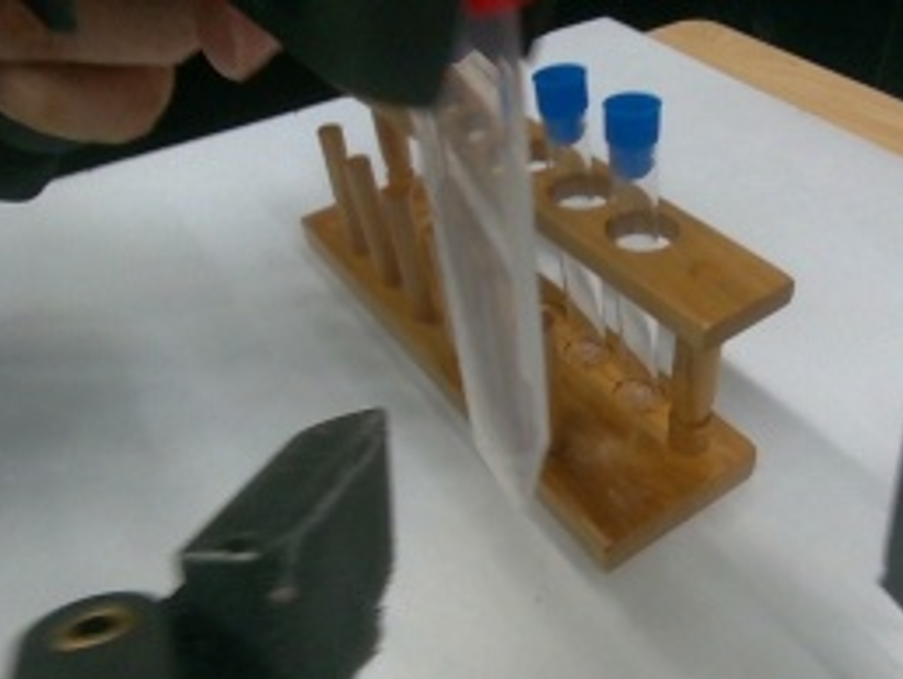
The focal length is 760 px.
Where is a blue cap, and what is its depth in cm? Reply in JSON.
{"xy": [631, 110], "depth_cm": 20.7}
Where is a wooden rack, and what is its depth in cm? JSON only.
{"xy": [645, 456], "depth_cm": 26.1}
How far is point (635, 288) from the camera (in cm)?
21.6
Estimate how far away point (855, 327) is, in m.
0.33
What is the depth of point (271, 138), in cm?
46.1
